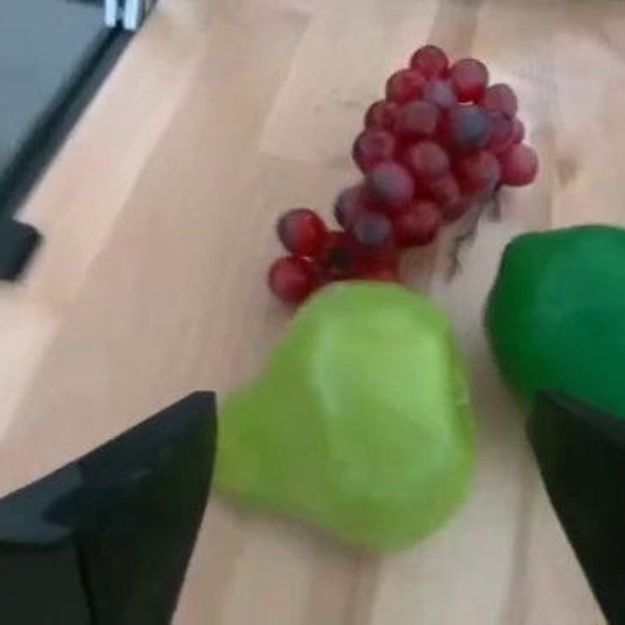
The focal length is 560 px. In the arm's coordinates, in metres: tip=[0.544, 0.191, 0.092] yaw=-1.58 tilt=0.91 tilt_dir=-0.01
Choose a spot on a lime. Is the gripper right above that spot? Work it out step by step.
Lime: pixel (615, 330)
Spot straight below the gripper: (361, 464)
Offset right in the picture ~ 0.074 m
Offset up in the picture ~ 0.039 m
Picture right, in the arm's axes = (cos(yaw), sin(yaw)) = (cos(-1.58), sin(-1.58)) = (-0.009, -1.000)
Picture up, in the arm's axes = (-sin(yaw), cos(yaw)) = (1.000, -0.009)
Move = offset right * picture right + offset up * picture up = 0.074 * (-0.009, -1.000) + 0.039 * (1.000, -0.009) = (0.038, -0.074) m
New position = tip + move = (0.544, 0.191) + (0.038, -0.074) = (0.582, 0.117) m
Distance to move = sqrt(0.038**2 + (-0.074)**2) = 0.083 m
Lined up (within 0.02 m)? 0.083 >= 0.02, so no
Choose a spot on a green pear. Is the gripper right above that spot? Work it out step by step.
Green pear: pixel (351, 408)
Spot straight below the gripper: (361, 464)
Offset right in the picture ~ -0.002 m
Offset up in the picture ~ 0.013 m
Picture right, in the arm's axes = (cos(yaw), sin(yaw)) = (cos(-1.58), sin(-1.58)) = (-0.009, -1.000)
Picture up, in the arm's axes = (-sin(yaw), cos(yaw)) = (1.000, -0.009)
Move = offset right * picture right + offset up * picture up = -0.002 * (-0.009, -1.000) + 0.013 * (1.000, -0.009) = (0.013, 0.002) m
New position = tip + move = (0.544, 0.191) + (0.013, 0.002) = (0.557, 0.193) m
Distance to move = sqrt(0.013**2 + 0.002**2) = 0.013 m
Lined up (within 0.02 m)? 0.013 < 0.02, so yes
